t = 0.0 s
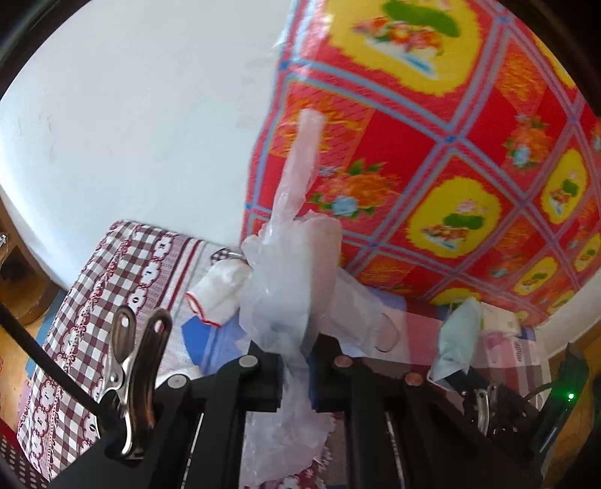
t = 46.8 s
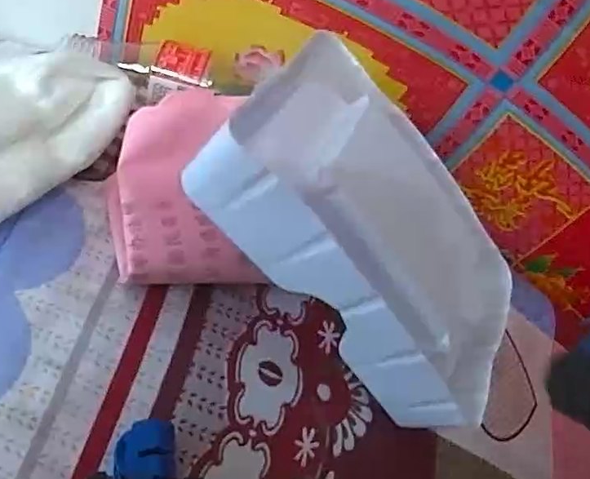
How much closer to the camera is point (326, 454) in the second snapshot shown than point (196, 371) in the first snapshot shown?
0.036 metres
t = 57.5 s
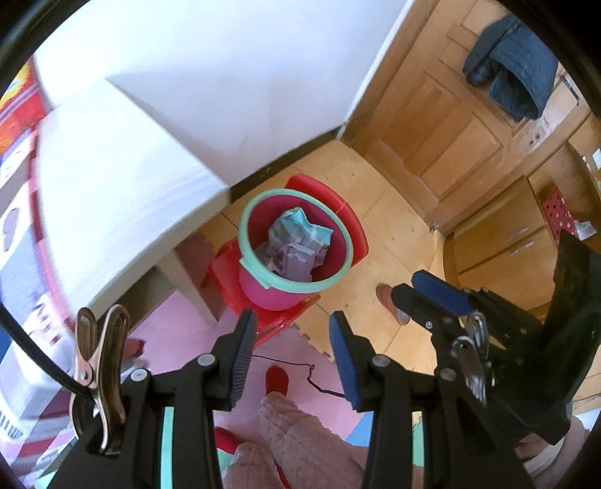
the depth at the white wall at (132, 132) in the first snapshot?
0.182 metres
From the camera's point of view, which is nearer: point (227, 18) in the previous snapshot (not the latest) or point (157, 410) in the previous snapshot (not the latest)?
point (157, 410) in the previous snapshot (not the latest)
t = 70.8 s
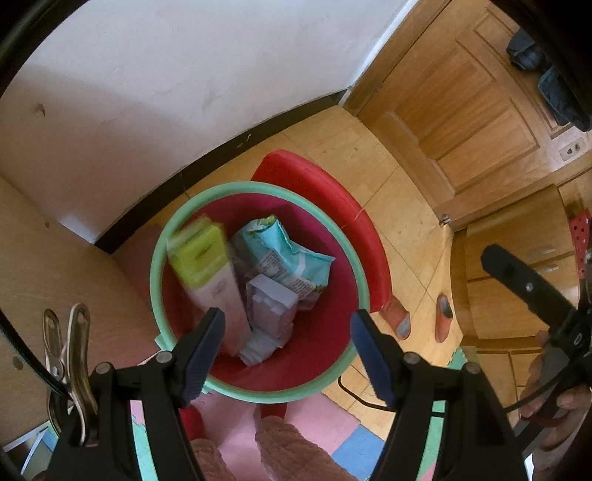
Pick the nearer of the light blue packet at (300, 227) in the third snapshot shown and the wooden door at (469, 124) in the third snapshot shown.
the light blue packet
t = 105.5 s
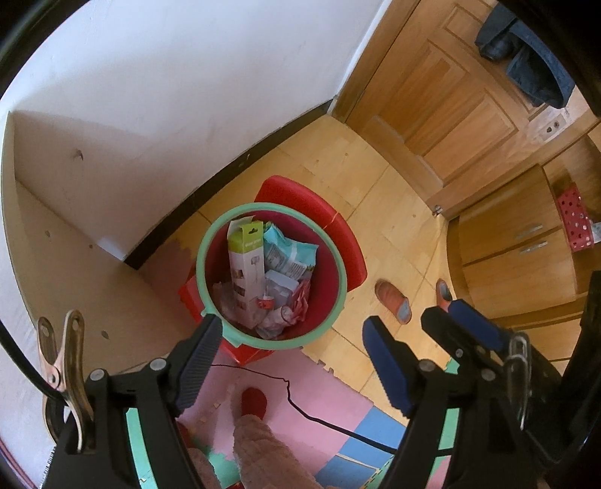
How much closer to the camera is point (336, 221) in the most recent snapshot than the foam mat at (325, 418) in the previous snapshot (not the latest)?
0.238 metres
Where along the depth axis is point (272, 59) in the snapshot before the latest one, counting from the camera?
0.468 metres
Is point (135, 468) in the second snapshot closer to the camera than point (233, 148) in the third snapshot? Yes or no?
yes
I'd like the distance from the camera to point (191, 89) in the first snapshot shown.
0.152 metres
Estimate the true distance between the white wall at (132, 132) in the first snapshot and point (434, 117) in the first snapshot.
0.302 metres
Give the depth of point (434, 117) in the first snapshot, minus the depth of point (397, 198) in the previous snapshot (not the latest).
-0.912 metres
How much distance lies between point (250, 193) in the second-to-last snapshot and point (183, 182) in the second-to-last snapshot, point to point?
0.543 metres
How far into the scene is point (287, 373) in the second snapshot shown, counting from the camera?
0.149 metres
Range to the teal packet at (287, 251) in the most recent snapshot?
0.432 metres
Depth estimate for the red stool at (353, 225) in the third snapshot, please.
0.563 metres
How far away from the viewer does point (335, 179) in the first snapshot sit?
0.206 metres
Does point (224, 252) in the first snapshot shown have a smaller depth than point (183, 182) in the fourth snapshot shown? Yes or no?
yes
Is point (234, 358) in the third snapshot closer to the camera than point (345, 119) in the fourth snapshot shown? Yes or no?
yes
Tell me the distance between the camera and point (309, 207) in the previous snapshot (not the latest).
0.282 metres
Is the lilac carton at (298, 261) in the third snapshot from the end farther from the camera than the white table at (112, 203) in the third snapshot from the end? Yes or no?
yes
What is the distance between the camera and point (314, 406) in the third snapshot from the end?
0.792 metres
